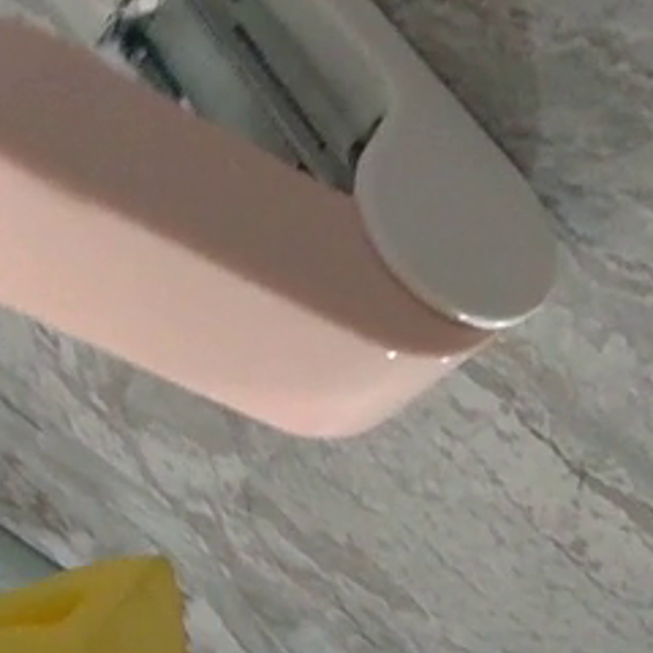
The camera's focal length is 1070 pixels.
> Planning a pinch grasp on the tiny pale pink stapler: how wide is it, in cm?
5.1 cm
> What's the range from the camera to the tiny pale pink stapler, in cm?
10.3 cm
